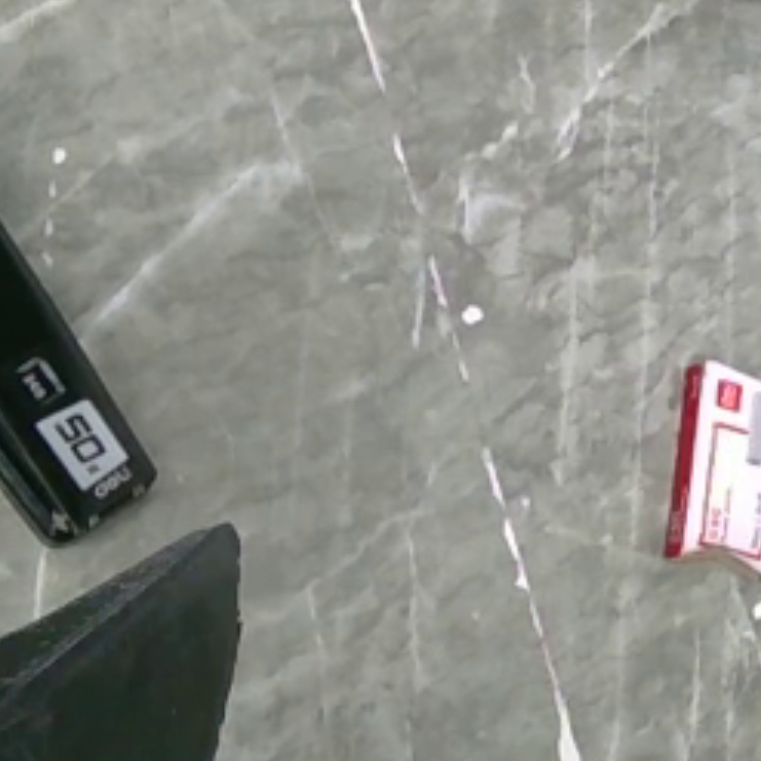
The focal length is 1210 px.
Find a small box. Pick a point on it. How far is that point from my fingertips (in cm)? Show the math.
Where the fingertips would meet: at (505, 561), depth ≈ 14.9 cm
Small box: at (731, 469), depth ≈ 40.5 cm
Forward = object depth - fingertip depth = 40.5 - 14.9 = 25.6 cm
Right of the fingertips ≈ 6.6 cm
Down from the fingertips ≈ 0.0 cm
Total distance = sqrt(forward^2 + right^2 + down^2) = sqrt(25.6^2 + 6.6^2 + 0.0^2) = 26.4 cm
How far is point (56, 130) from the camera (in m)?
0.33
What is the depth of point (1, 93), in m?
0.32
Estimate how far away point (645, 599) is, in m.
0.39
